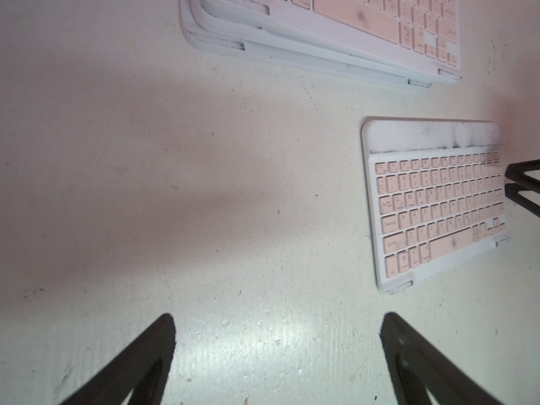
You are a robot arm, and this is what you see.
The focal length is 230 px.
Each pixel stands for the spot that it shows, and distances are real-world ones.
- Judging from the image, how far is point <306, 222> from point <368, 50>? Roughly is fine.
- ~13cm.
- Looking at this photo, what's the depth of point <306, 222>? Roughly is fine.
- ~18cm.
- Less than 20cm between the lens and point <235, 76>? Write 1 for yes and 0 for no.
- 1
